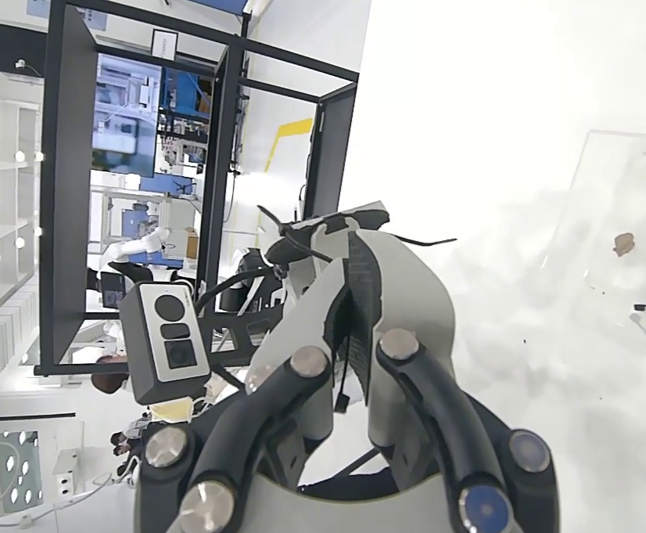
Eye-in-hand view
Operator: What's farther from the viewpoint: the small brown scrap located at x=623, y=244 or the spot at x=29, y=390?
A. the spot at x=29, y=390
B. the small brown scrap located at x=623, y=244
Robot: A.
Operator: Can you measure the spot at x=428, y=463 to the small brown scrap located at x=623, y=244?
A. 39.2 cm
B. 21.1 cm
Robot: B.
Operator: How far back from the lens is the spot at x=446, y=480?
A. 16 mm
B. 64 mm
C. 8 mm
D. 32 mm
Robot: B.
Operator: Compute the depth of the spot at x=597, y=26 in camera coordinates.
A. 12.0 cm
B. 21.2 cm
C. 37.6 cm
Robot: B.
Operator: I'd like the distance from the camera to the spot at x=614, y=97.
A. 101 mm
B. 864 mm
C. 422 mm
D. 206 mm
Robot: D.
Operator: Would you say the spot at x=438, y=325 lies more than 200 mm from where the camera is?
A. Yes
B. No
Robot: B.
